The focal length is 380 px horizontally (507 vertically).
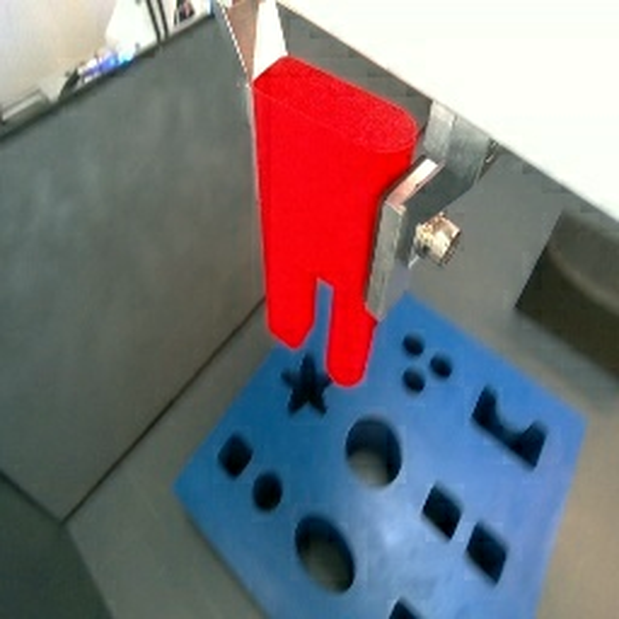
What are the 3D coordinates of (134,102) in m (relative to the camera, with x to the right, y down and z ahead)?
(-0.153, -0.143, 0.342)

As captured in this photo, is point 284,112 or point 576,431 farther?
point 576,431

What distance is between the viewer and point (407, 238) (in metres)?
0.113

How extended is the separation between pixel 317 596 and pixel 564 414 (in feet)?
0.710

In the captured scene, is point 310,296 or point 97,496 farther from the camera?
point 97,496

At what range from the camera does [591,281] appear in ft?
1.354

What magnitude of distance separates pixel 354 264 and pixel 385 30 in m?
0.064

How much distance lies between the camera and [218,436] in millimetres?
295

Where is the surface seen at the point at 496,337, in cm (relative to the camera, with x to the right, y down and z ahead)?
(20.2, 2.0, 39.0)

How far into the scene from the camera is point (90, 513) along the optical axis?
0.318 metres

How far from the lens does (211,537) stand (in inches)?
10.27

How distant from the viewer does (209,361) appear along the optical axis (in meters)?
0.386

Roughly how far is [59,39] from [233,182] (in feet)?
2.000

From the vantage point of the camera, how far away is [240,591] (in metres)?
0.288

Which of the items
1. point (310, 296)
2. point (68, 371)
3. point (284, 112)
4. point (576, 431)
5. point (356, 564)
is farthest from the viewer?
point (68, 371)

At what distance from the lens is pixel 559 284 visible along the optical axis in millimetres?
357

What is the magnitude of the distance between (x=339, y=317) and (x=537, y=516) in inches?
8.17

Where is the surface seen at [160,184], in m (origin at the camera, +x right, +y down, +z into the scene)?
(-0.133, -0.090, 0.354)

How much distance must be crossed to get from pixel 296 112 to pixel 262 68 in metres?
0.022

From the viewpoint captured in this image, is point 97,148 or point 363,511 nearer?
point 363,511

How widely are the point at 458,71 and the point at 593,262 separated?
44.6 centimetres

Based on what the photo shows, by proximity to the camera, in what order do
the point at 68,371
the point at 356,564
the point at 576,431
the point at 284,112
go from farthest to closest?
the point at 68,371
the point at 576,431
the point at 356,564
the point at 284,112

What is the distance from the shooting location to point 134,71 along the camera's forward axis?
1.123 ft
